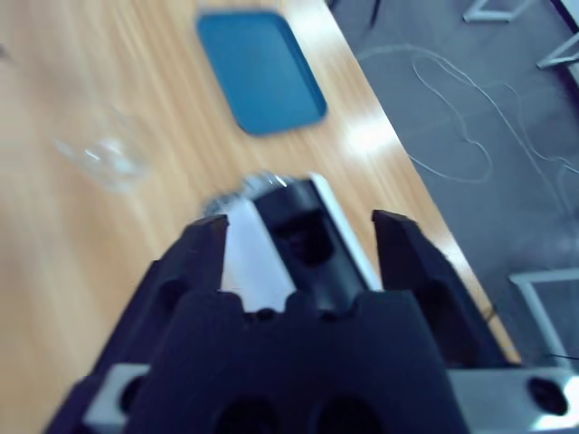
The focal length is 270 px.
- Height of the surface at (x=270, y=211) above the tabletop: 221mm
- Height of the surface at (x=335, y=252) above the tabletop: 220mm
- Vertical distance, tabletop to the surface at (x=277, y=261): 217mm
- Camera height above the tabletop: 383mm
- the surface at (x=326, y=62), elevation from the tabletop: 0mm
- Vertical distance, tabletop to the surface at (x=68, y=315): 0mm
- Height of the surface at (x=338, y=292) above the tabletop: 223mm
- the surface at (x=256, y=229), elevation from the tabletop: 216mm
